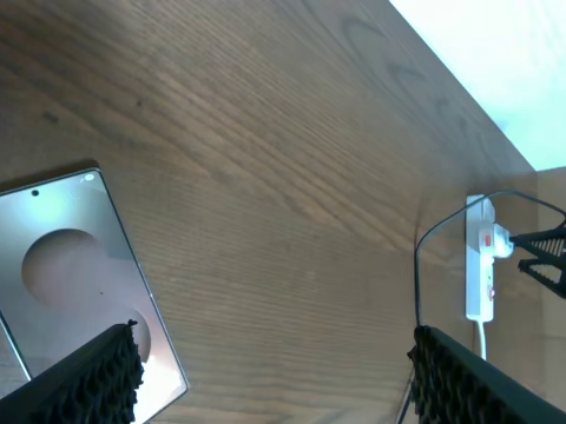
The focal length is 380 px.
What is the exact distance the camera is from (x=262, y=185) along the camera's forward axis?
34.1 cm

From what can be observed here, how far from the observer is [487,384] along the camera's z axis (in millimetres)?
67

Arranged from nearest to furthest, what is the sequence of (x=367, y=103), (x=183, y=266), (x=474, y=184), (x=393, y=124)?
1. (x=183, y=266)
2. (x=367, y=103)
3. (x=393, y=124)
4. (x=474, y=184)

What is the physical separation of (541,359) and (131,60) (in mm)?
1009

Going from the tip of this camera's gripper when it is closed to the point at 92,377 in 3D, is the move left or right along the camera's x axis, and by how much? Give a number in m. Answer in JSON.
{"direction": "left", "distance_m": 0.037}

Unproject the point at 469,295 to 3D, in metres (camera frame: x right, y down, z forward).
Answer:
(0.296, 0.132, 0.601)

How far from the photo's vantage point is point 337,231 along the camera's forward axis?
405 millimetres

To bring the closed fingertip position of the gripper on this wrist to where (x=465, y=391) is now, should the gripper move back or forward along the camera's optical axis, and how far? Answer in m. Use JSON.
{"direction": "back", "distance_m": 0.021}

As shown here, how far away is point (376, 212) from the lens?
45.9 centimetres

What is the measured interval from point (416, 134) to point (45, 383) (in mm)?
555

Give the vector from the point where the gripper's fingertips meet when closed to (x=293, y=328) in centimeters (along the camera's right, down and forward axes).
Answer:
(0.9, 7.2, 25.3)

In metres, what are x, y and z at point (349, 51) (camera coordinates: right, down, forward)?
(0.080, -0.193, 0.457)

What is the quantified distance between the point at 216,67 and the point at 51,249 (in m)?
0.191

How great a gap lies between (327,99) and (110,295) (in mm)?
296

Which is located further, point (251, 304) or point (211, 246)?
point (251, 304)

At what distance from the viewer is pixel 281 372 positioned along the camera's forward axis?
0.333m

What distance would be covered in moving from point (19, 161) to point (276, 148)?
20.3 cm

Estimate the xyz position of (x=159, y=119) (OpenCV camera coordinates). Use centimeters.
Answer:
(-9.0, -6.8, 28.1)

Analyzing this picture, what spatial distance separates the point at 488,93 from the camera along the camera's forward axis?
0.709 metres

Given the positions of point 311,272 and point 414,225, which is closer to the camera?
point 311,272

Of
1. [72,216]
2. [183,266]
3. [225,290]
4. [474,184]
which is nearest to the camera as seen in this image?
[72,216]

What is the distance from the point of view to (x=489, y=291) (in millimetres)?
610

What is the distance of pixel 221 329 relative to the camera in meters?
0.297

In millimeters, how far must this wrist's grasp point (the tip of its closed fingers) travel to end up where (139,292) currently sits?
180

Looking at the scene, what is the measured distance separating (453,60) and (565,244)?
1.117 ft

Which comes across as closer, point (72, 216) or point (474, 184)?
point (72, 216)

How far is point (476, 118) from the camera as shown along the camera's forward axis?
0.726m
